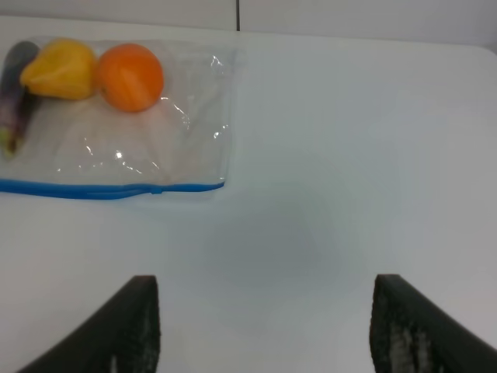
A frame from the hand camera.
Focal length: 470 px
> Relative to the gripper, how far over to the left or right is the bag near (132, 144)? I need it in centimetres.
It's 11.9cm to the left.
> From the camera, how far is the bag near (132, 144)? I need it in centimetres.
It's 51.8cm away.
